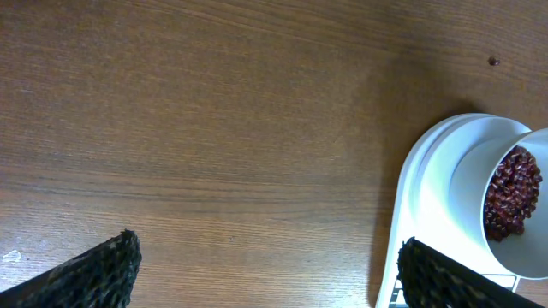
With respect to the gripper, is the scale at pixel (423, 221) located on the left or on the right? right
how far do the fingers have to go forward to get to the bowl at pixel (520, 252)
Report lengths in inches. 4.4in
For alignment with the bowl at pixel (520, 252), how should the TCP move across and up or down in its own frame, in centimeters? 21.8cm to the right; 11.3cm down
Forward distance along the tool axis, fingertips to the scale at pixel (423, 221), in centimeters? 13.1cm
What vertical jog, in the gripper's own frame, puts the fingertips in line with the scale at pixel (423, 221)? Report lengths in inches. 3.7in down
